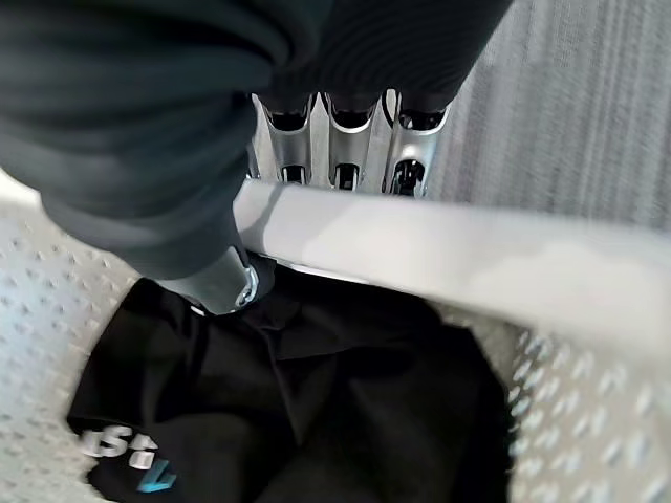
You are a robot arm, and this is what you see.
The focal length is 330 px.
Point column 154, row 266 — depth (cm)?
Around 7.4 centimeters

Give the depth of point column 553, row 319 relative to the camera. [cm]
Around 7.6 centimeters

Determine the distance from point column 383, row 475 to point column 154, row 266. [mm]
Around 105 millimeters

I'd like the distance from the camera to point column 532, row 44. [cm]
Around 49.2 centimeters

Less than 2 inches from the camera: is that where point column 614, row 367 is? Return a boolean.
False

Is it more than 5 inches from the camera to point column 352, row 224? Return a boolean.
False

